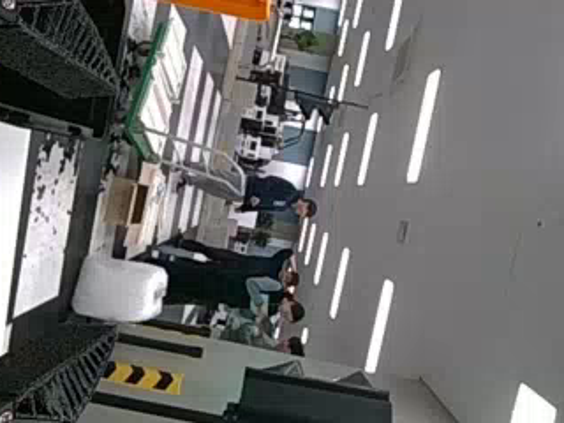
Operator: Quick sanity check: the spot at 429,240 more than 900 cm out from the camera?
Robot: No
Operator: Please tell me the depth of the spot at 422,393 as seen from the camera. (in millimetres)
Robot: Approx. 3013 mm
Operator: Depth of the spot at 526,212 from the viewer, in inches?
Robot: Approx. 97.2 in
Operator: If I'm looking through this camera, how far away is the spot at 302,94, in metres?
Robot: Approx. 6.711 m
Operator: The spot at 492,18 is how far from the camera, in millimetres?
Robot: Approx. 3451 mm
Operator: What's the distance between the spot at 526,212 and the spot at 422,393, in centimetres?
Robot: Approx. 157.9 cm
